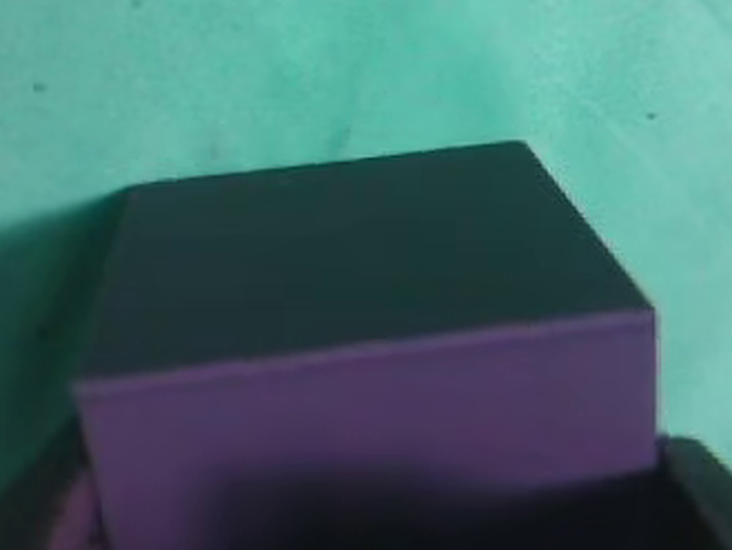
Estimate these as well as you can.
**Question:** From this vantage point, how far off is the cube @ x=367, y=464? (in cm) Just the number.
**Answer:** 10.6

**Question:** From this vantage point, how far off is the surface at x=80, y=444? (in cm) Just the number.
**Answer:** 11.0

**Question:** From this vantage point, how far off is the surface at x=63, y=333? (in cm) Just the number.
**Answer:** 16.7

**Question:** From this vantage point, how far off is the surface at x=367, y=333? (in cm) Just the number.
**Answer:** 10.4

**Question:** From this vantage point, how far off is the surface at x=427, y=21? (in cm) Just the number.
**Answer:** 15.4

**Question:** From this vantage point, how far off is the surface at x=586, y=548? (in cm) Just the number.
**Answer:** 11.3

